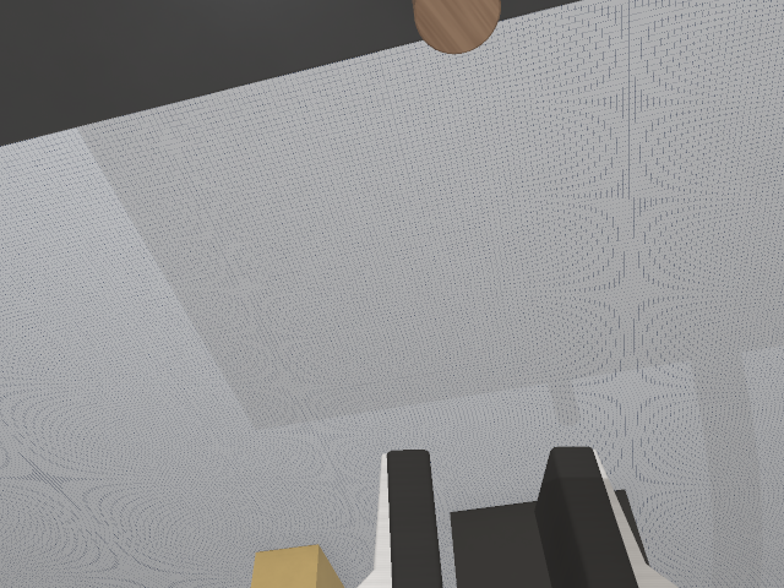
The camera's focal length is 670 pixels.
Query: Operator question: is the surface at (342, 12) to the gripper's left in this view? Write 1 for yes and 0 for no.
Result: 1
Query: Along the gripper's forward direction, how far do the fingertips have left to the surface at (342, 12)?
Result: 313 millimetres
